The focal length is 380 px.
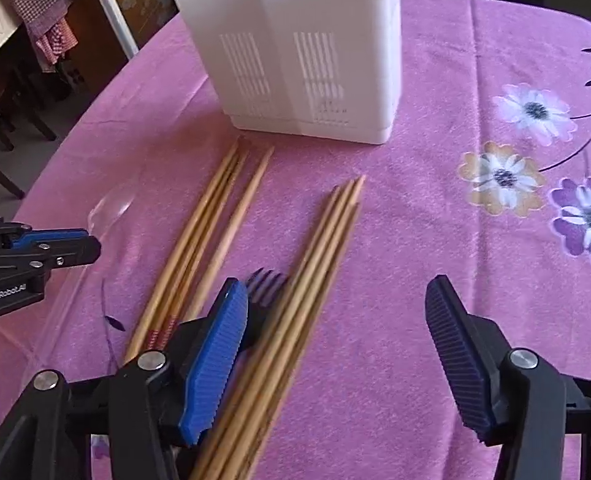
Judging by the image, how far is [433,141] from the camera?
0.298 m

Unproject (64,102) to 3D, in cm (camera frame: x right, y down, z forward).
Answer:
(-151.1, -81.6, 197.6)

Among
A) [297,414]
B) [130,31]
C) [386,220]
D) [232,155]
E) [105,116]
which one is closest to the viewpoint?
[297,414]

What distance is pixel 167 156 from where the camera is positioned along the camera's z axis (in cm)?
36.8

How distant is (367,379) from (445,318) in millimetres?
144

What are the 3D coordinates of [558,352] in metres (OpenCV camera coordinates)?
(0.166, 0.079, 0.194)

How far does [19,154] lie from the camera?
6.104 feet

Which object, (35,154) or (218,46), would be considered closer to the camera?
(218,46)

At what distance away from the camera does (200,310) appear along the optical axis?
0.901 feet

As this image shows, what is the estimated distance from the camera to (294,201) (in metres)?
0.302

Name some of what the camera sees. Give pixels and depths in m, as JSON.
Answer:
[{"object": "holder", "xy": [298, 30], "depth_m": 0.215}, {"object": "fork", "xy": [265, 284], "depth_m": 0.272}]

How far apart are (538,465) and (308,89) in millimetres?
257

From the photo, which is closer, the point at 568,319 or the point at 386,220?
the point at 568,319

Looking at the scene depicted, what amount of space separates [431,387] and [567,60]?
377 millimetres

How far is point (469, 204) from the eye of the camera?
0.261 meters

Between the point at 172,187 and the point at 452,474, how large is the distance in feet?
1.064

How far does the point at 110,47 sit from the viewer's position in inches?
46.67

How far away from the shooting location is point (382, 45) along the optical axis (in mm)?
213
